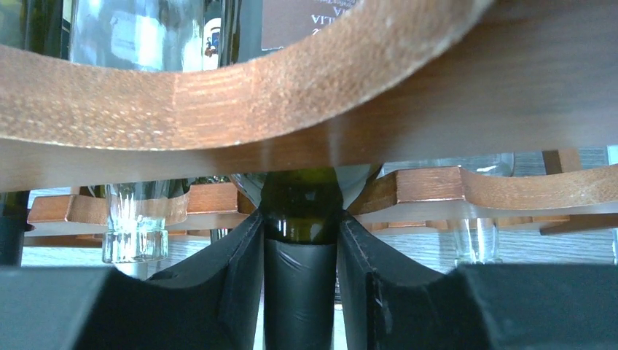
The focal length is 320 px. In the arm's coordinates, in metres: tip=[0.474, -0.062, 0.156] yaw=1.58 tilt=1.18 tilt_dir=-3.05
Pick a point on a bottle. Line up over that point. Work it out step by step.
Bottle: at (30, 17)
Spot straight below the gripper: (298, 217)
Error right in the image ≈ -0.152 m
Error up in the image ≈ 0.117 m
Image right, in the arm's axes = (cos(yaw), sin(yaw)) = (cos(1.58), sin(1.58)) = (-0.009, 1.000)
Image up, in the arm's axes = (-sin(yaw), cos(yaw)) = (-1.000, -0.009)
Move = error right × image right + error up × image up = -0.152 × (-0.009, 1.000) + 0.117 × (-1.000, -0.009) = (-0.116, -0.153) m
New position = tip + move = (0.474, -0.062) + (-0.116, -0.153) = (0.358, -0.215) m
Length of the move = √((-0.116)² + (-0.153)²) = 0.192 m
Lined up before moving (within 0.02 m)? 0.192 ≥ 0.02, so no
